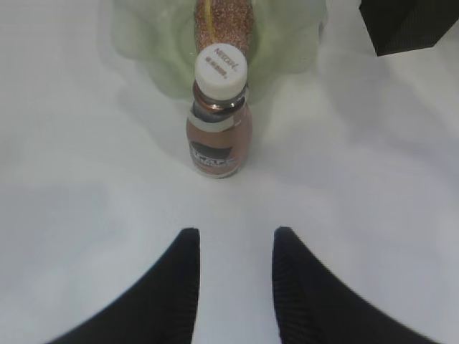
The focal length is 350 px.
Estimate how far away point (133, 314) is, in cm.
7.1
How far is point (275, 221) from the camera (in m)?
0.352
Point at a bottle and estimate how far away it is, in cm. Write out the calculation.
Location: (219, 123)
Edges: (191, 111), (249, 111)
Size in pixels = 249 - 191 = 58 px
Real size: about 4.3 cm
Depth = focal length * real size / size in pixels = 350 * 4.3 / 58 = 25.9 cm
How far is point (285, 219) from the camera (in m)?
0.353
